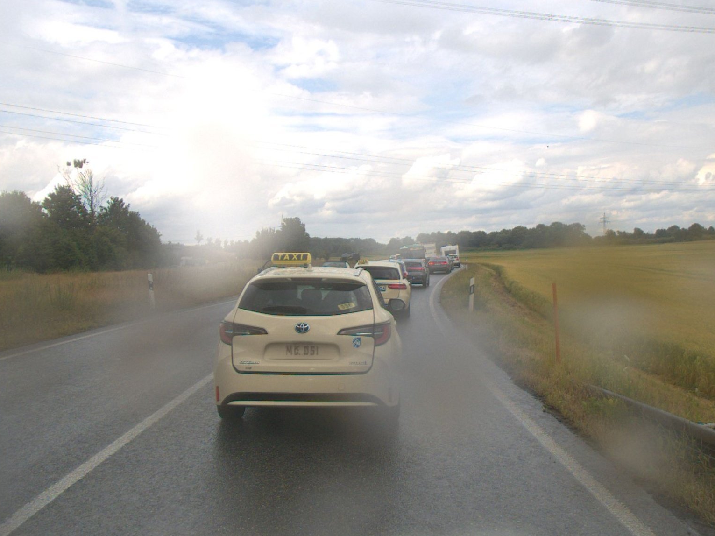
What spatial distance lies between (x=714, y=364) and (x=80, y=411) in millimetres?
11144

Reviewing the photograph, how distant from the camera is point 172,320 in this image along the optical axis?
1904 cm

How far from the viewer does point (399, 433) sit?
6522mm

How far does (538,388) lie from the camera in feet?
29.4

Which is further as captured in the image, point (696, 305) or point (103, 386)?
point (696, 305)

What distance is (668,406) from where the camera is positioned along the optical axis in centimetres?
717

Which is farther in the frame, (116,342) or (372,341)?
(116,342)

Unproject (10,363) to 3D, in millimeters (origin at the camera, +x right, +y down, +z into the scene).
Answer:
(-5195, 1358, 11353)

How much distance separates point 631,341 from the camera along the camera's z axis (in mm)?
18325

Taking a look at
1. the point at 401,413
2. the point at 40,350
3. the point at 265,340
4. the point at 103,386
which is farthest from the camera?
the point at 40,350

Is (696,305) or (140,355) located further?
(696,305)

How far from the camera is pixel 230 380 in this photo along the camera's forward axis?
20.7 feet

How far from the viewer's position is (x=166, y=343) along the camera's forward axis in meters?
13.9

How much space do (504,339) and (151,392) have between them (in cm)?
721

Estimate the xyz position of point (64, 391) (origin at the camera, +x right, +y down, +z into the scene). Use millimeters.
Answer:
(-3444, 1392, 8931)

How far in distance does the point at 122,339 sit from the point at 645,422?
10.6 m

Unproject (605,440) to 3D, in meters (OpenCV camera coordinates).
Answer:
(2.12, 1.40, 6.42)

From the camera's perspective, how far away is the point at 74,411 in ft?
25.2

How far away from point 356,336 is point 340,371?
0.31 m

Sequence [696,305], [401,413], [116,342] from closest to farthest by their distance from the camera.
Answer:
[401,413] → [116,342] → [696,305]

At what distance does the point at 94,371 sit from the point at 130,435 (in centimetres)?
423

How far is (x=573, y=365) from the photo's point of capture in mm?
10277

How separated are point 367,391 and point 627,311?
21664 millimetres
